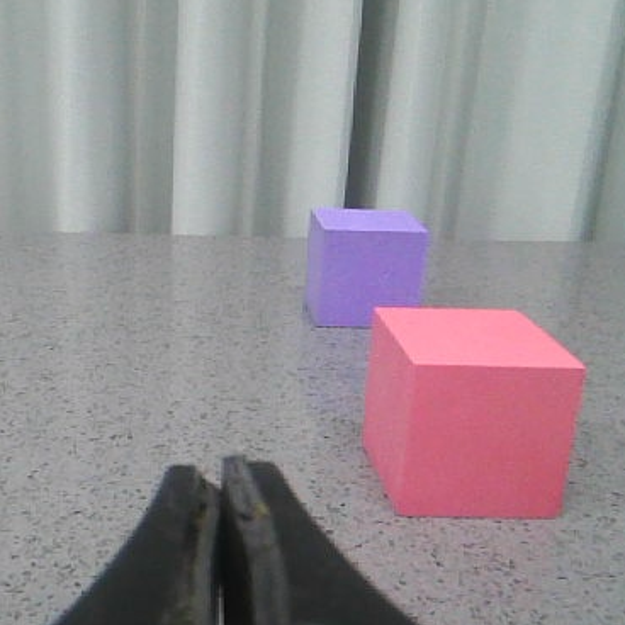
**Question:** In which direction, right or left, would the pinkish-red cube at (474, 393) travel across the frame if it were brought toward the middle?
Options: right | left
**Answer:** left

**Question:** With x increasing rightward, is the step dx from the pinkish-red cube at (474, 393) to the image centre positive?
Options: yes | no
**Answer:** no

